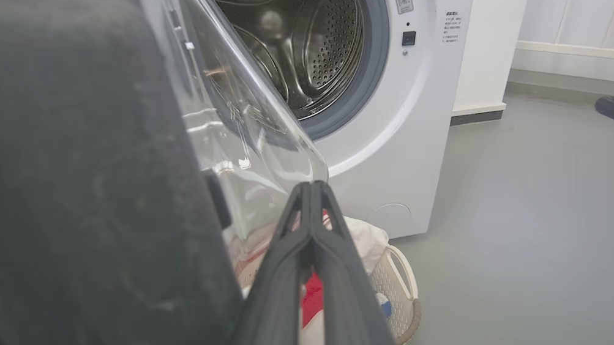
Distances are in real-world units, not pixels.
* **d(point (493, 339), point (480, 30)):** 104.6 cm
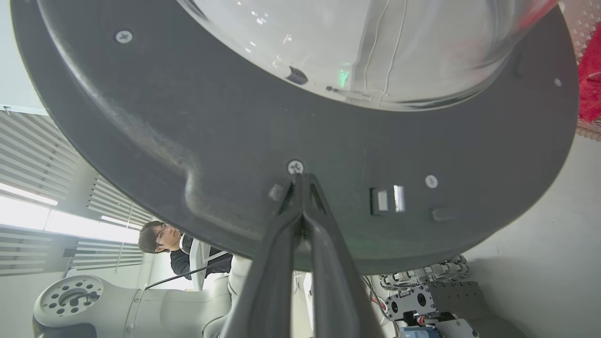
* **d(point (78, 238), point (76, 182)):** 76.9 cm
